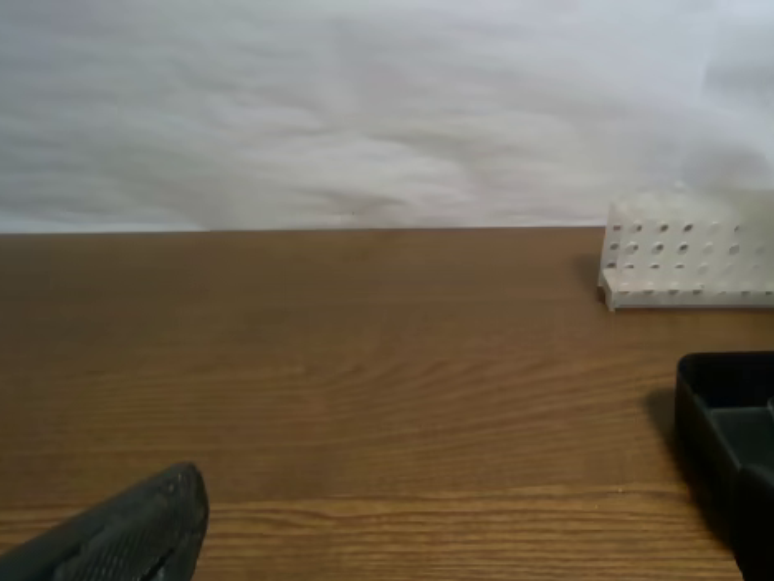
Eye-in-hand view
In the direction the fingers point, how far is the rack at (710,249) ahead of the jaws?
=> about 36.4 cm
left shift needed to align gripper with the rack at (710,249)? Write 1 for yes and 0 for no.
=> 0
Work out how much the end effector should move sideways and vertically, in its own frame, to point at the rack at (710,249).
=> 20.0 cm to the right; 8.9 cm down
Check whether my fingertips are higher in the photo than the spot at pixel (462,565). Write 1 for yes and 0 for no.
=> 1
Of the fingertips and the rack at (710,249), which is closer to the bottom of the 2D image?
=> the fingertips
